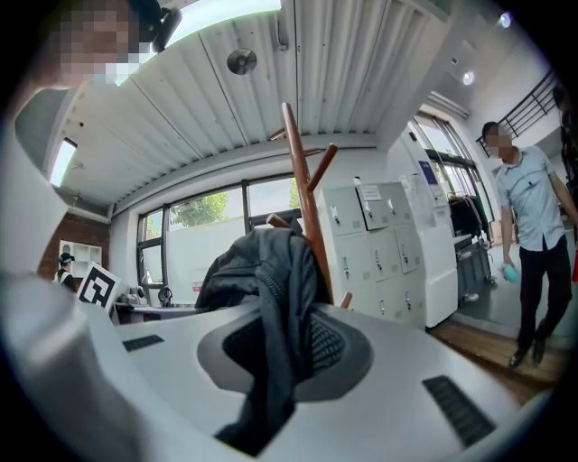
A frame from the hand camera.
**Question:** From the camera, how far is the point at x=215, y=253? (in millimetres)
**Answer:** about 1842 millimetres

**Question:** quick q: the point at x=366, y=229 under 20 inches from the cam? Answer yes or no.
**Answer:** no

